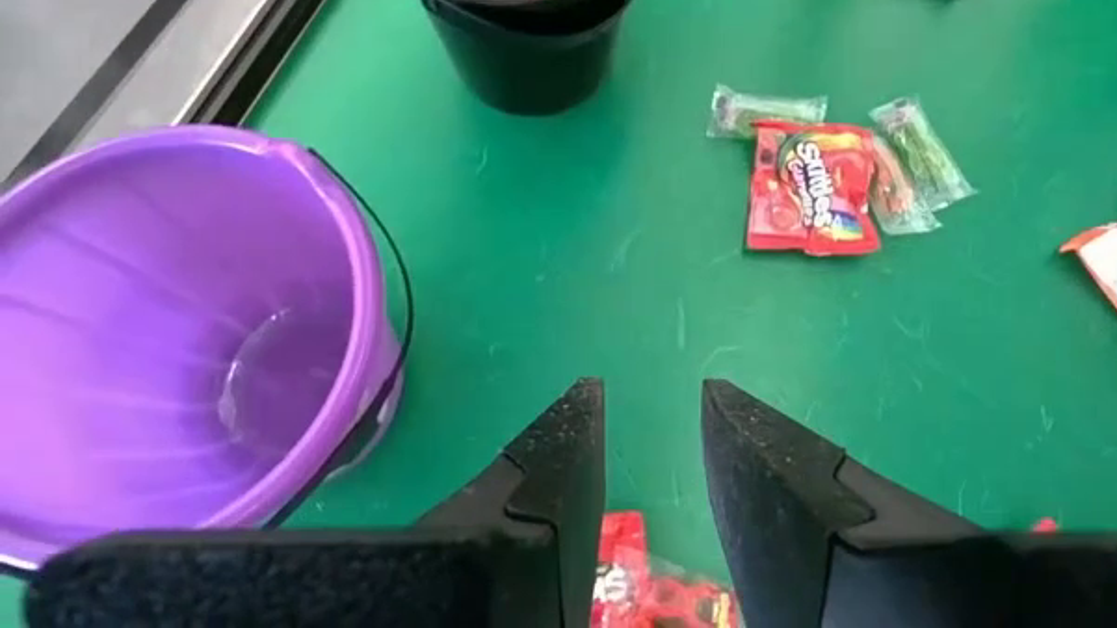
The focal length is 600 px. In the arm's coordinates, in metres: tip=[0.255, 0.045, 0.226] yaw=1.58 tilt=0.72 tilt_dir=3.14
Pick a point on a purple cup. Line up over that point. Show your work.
Purple cup: pixel (168, 322)
Where the gripper would land: (617, 488)
Gap right in the image ≈ -0.230 m
Gap up in the image ≈ 0.077 m
Image right, in the arm's axes = (cos(yaw), sin(yaw)) = (cos(1.58), sin(1.58)) = (-0.009, 1.000)
Image up, in the arm's axes = (-sin(yaw), cos(yaw)) = (-1.000, -0.009)
Move = gap right × image right + gap up × image up = -0.230 × (-0.009, 1.000) + 0.077 × (-1.000, -0.009) = (-0.075, -0.231) m
Goal = tip + move = (0.255, 0.045) + (-0.075, -0.231) = (0.180, -0.186) m
Length of the move = √((-0.075)² + (-0.231)²) = 0.243 m
Lined up already (within 0.02 m)? 0.243 ≥ 0.02, so no
